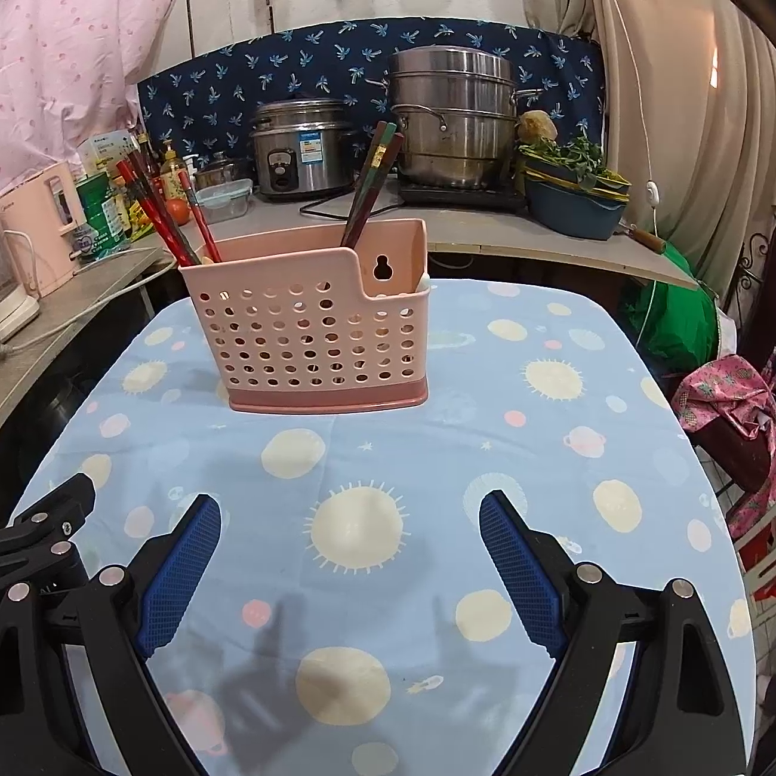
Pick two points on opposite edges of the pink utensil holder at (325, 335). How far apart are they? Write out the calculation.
Real span ≈ 15.8 cm
Edge pixels: (302, 228), (313, 412)
Span in pixels = √((313 − 302)² + (412 − 228)²) = 184 px
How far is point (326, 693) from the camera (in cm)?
16.1
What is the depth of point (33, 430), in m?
0.461
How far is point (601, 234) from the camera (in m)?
0.559
